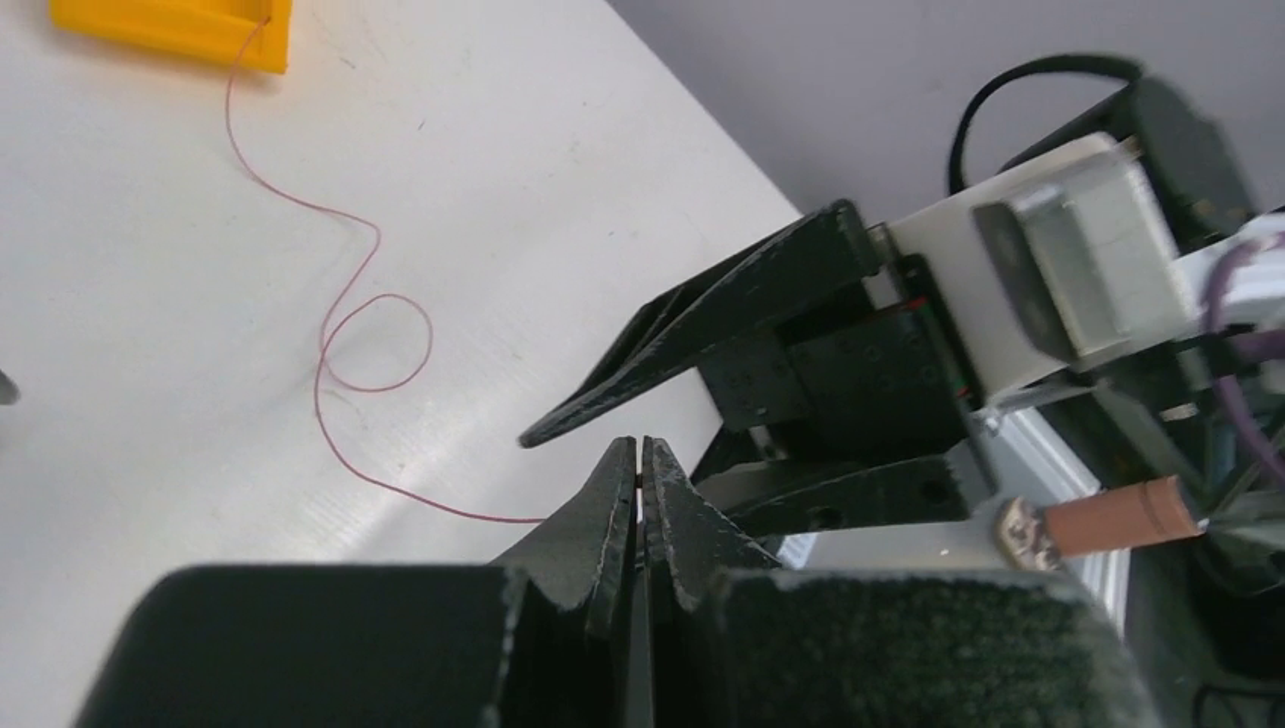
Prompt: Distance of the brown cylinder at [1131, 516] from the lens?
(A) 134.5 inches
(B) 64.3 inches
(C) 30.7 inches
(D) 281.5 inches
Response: (C)

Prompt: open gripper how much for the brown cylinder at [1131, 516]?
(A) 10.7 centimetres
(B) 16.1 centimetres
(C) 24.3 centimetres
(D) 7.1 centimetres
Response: (D)

